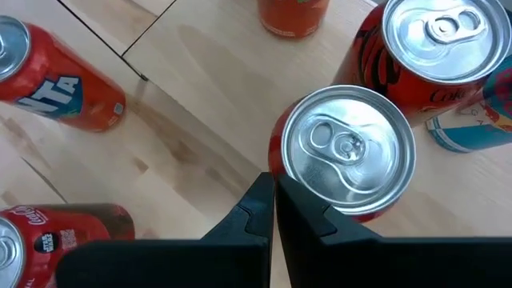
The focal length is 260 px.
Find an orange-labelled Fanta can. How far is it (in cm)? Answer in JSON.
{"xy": [290, 17], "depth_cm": 21.7}
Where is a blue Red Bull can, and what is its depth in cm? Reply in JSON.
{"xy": [472, 128], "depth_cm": 18.1}
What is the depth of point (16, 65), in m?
0.181
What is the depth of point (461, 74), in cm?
10.9
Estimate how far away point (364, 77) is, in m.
0.129
